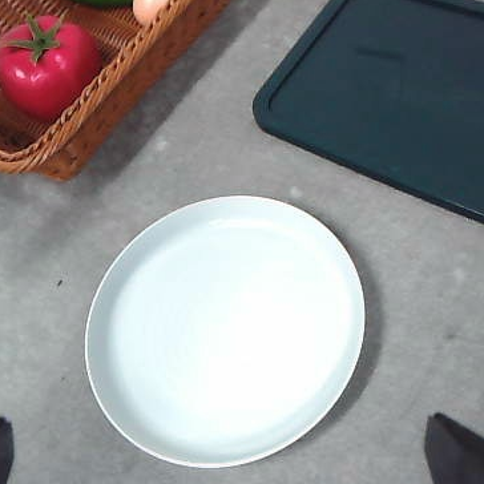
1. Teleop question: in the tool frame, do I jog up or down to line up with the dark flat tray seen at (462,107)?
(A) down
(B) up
B
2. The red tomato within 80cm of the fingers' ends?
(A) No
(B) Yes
B
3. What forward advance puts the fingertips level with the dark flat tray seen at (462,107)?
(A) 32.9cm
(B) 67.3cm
A
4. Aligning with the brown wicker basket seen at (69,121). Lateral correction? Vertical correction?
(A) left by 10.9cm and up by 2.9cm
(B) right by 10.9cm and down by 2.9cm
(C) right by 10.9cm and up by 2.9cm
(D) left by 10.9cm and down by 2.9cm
A
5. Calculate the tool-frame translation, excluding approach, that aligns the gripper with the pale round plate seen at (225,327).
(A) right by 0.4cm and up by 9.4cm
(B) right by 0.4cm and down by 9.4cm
B
